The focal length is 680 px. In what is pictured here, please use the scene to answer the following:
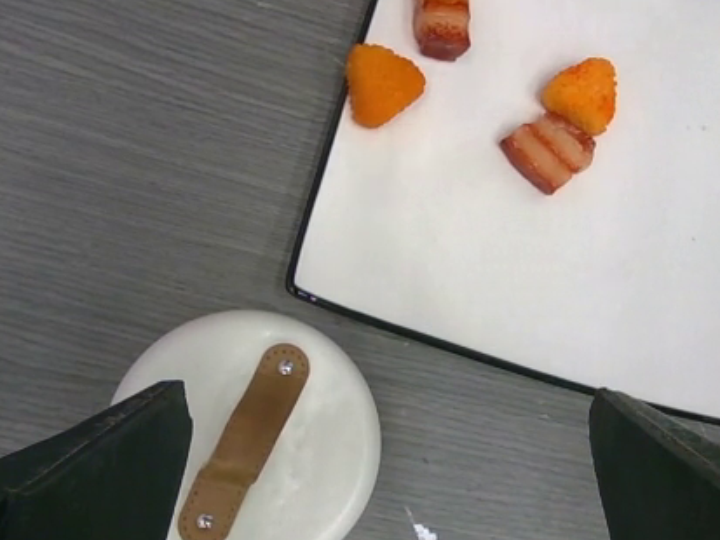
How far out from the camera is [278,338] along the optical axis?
267mm

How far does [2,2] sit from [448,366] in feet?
0.803

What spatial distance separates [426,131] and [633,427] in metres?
0.210

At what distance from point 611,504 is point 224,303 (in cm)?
19.7

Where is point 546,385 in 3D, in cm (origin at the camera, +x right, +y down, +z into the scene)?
(8.5, 5.3, 30.5)

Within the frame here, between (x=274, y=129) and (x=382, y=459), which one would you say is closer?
(x=382, y=459)

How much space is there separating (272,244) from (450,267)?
0.077 m

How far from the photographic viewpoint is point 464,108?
0.313 metres

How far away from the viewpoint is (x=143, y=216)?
0.292 metres

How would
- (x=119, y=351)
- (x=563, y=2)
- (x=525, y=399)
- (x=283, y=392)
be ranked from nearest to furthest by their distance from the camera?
(x=283, y=392), (x=119, y=351), (x=525, y=399), (x=563, y=2)

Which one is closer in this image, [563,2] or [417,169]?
[417,169]

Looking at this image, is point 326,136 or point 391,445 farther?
point 326,136

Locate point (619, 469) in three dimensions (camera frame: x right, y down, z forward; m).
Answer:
(0.049, 0.038, 0.124)

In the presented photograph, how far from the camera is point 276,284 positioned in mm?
295

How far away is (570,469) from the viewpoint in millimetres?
299

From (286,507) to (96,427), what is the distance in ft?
0.512

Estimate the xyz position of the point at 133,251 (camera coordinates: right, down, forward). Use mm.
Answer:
(-94, -7, 289)

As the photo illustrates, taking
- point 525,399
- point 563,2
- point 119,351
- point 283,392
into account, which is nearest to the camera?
point 283,392

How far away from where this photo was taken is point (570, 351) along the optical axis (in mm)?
293

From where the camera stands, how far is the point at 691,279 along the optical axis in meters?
0.312

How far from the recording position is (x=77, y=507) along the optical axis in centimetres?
9.6

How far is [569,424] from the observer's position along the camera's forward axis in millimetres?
303

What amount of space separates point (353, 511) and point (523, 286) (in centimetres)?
12.1
